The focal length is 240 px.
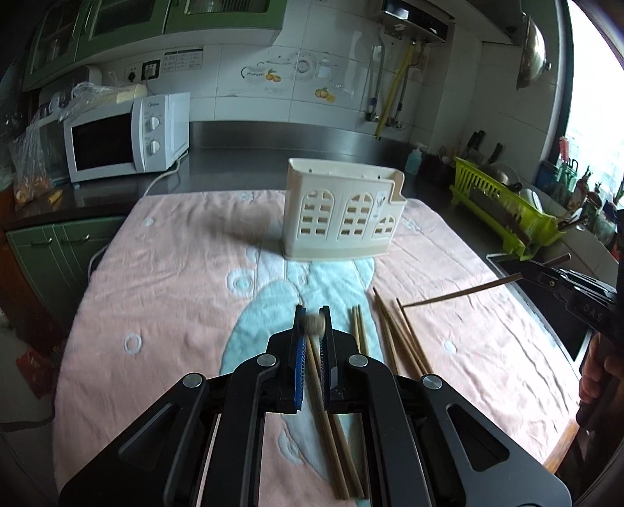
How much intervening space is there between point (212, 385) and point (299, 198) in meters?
0.275

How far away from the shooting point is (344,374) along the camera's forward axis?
76 millimetres

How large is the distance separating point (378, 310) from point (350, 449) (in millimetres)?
192

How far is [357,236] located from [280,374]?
31.9 cm

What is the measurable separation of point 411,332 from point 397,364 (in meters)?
0.061

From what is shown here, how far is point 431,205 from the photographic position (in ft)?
2.470

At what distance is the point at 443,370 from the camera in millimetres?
248

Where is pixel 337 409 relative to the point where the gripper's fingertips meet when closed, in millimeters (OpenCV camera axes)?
(8, 16, -65)

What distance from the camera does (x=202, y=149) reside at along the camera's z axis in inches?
34.44

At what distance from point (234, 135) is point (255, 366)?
3.438ft

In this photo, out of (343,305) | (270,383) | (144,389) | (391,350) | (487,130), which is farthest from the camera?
(487,130)

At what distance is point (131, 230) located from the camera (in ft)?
1.184

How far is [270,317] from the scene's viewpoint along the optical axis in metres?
0.280

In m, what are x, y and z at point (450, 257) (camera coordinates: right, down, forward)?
(0.294, 0.011, 0.463)

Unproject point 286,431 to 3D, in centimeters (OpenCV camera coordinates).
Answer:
(-2.6, 16.6, 17.7)

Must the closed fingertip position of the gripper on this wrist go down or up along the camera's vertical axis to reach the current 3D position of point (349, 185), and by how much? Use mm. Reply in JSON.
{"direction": "up", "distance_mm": 125}

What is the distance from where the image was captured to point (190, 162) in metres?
0.720

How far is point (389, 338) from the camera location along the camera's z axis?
10.96 inches

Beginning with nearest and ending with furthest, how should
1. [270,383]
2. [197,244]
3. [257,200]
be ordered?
[270,383]
[197,244]
[257,200]

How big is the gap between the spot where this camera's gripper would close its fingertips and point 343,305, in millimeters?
194

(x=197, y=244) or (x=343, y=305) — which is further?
(x=197, y=244)

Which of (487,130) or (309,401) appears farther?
(487,130)

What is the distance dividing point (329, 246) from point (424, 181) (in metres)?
0.850

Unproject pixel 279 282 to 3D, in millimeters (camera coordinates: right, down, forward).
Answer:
(-48, 42, 333)

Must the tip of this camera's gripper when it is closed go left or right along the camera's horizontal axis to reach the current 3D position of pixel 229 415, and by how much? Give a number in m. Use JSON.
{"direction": "left", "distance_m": 0.023}

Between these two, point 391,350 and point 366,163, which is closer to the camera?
point 391,350

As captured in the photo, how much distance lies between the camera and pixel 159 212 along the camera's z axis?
42.3cm
